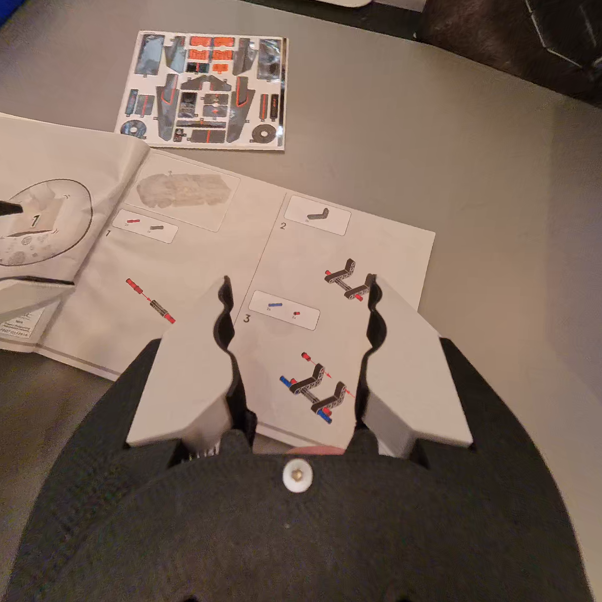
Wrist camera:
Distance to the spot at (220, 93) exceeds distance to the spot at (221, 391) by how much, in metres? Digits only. 0.185
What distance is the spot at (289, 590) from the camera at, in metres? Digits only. 0.037
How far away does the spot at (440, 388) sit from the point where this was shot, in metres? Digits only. 0.072
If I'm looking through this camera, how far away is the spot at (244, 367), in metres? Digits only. 0.187
